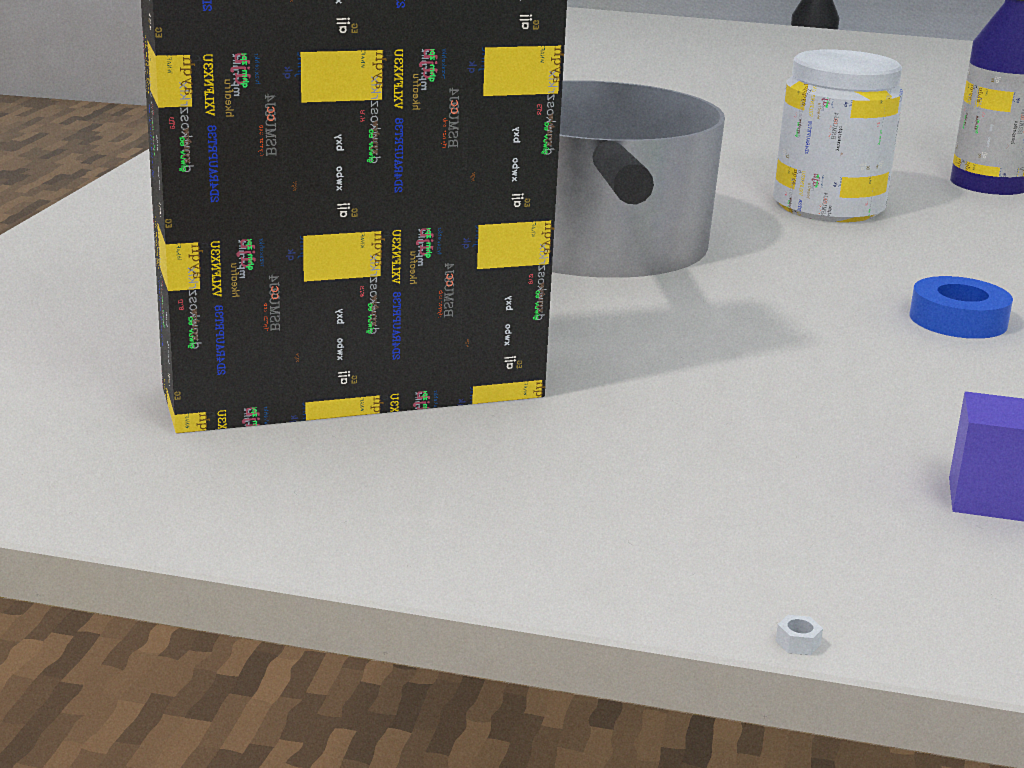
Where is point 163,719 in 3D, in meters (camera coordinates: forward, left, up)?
(1.845, 0.423, -0.407)

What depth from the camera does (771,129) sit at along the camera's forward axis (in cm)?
140.8

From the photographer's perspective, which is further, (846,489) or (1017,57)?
(1017,57)

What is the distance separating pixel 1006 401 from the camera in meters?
0.744

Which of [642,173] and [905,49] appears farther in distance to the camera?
[905,49]

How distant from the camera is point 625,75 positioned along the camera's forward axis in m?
1.589

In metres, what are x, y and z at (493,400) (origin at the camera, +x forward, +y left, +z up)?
(0.831, 0.010, -0.009)

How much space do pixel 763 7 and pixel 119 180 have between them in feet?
4.379

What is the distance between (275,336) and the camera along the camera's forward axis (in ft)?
2.544

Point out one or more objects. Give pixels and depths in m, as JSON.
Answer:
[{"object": "pot", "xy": [674, 164], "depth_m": 1.001}, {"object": "nut", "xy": [799, 634], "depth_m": 0.619}]

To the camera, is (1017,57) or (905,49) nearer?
(1017,57)

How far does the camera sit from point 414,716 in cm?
187.2

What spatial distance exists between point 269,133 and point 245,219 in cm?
4.4

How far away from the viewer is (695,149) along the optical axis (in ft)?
3.310

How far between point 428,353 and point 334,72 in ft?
0.523

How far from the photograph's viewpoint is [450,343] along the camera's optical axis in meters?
0.809

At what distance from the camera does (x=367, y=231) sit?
76.8 centimetres

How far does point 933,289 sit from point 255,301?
1.477 feet
